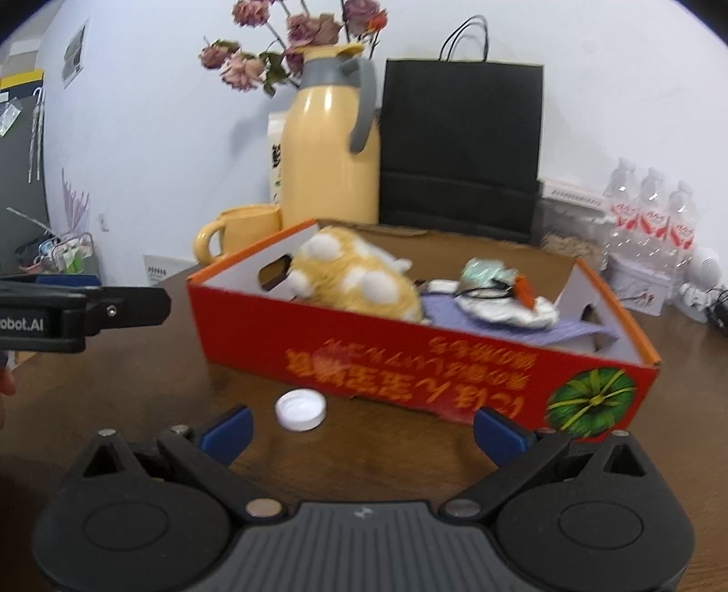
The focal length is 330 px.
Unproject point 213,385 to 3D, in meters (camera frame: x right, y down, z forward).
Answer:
(-0.114, 0.042, 0.236)

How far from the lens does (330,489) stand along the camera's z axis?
0.542 feet

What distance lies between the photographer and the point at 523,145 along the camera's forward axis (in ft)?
1.272

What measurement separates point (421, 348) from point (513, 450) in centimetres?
9.6

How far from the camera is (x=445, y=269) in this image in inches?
15.41

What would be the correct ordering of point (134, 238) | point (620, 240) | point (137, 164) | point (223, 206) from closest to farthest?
point (620, 240) → point (223, 206) → point (137, 164) → point (134, 238)

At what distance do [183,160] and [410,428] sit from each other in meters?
0.998

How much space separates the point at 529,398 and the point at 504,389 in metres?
0.017

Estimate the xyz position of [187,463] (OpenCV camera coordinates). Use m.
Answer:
(-0.042, 0.032, 0.068)

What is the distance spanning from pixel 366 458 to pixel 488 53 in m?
0.647

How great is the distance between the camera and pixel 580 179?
462mm

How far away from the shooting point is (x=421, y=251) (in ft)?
1.279

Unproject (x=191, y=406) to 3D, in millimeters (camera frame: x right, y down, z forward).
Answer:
(-123, 55, 214)

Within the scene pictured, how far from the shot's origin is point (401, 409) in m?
0.221

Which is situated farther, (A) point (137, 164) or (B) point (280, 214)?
(A) point (137, 164)

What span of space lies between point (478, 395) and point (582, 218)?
1.161 feet

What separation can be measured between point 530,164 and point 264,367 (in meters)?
0.432

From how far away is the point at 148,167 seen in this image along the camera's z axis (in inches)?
34.72

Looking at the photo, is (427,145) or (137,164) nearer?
(427,145)

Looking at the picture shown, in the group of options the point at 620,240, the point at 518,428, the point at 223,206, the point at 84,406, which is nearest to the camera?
the point at 518,428

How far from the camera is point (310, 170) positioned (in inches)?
15.51

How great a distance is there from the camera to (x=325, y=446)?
0.630 feet

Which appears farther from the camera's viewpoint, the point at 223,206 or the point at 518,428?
the point at 223,206
